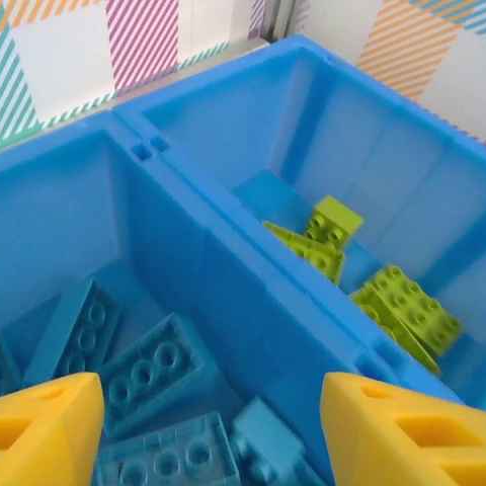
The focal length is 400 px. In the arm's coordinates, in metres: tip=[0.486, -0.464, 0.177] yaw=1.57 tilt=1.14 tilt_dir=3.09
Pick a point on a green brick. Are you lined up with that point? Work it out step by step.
Green brick: at (328, 258)
Spot straight below the gripper: (182, 478)
Offset right in the picture ~ 0.100 m
Offset up in the picture ~ 0.138 m
Picture right, in the arm's axes = (cos(yaw), sin(yaw)) = (cos(1.57), sin(1.57)) = (0.001, 1.000)
Picture up, in the arm's axes = (-sin(yaw), cos(yaw)) = (-1.000, 0.001)
Move = offset right * picture right + offset up * picture up = 0.100 * (0.001, 1.000) + 0.138 * (-1.000, 0.001) = (-0.138, 0.100) m
Goal = tip + move = (0.486, -0.464) + (-0.138, 0.100) = (0.348, -0.364) m
Distance to move = sqrt((-0.138)**2 + 0.100**2) = 0.170 m
Lined up (within 0.02 m)? 0.170 >= 0.02, so no
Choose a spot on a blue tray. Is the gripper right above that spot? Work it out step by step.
Blue tray: at (286, 127)
Spot straight below the gripper: (182, 478)
Offset right in the picture ~ 0.069 m
Offset up in the picture ~ 0.230 m
Picture right, in the arm's axes = (cos(yaw), sin(yaw)) = (cos(1.57), sin(1.57)) = (0.001, 1.000)
Picture up, in the arm's axes = (-sin(yaw), cos(yaw)) = (-1.000, 0.001)
Move = offset right * picture right + offset up * picture up = 0.069 * (0.001, 1.000) + 0.230 * (-1.000, 0.001) = (-0.230, 0.069) m
Goal = tip + move = (0.486, -0.464) + (-0.230, 0.069) = (0.256, -0.395) m
Distance to move = sqrt((-0.230)**2 + 0.069**2) = 0.240 m
Lined up (within 0.02 m)? 0.240 >= 0.02, so no
